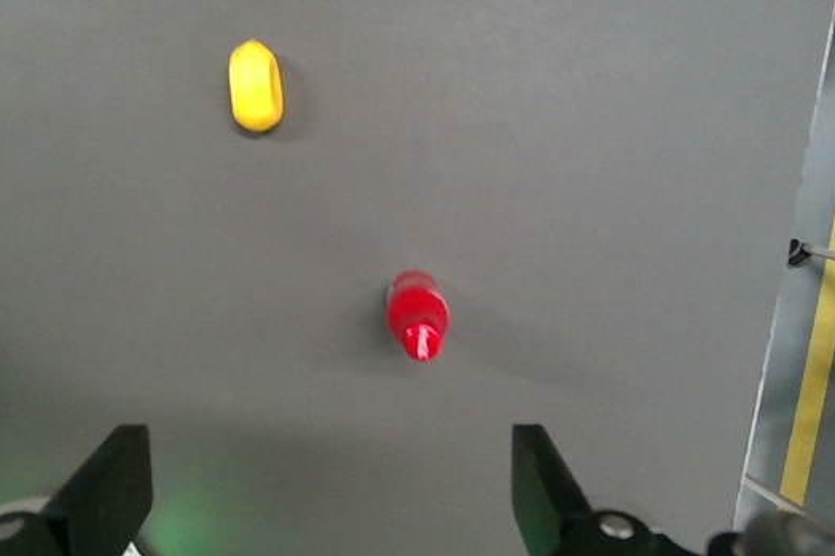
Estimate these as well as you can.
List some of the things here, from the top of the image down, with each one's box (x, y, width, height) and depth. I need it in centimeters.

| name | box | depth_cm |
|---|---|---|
| yellow object | [228, 40, 56, 92] | 56.3 |
| red bottle | [386, 269, 63, 93] | 46.1 |

